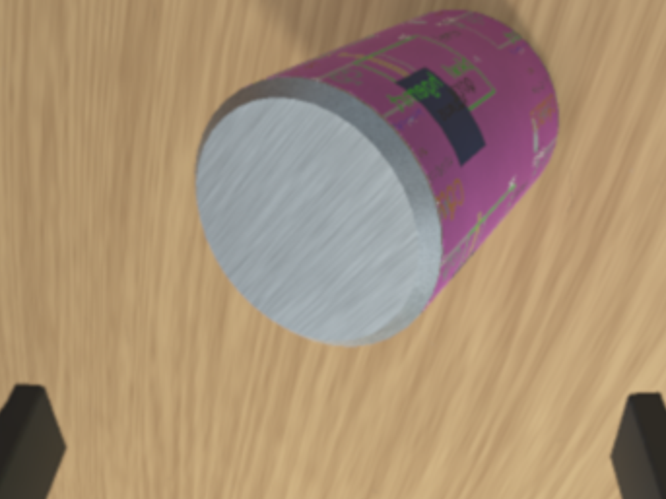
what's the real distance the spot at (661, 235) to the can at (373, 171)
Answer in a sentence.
The distance of the spot at (661, 235) from the can at (373, 171) is about 13.5 centimetres.

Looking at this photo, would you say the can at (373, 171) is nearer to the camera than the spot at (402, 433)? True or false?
True

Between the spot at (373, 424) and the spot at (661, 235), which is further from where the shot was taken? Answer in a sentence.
For the spot at (661, 235) versus the spot at (373, 424), the deeper object is the spot at (373, 424).

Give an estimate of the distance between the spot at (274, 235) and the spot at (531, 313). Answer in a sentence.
The vector from the spot at (274, 235) to the spot at (531, 313) has a length of 13.9 centimetres.

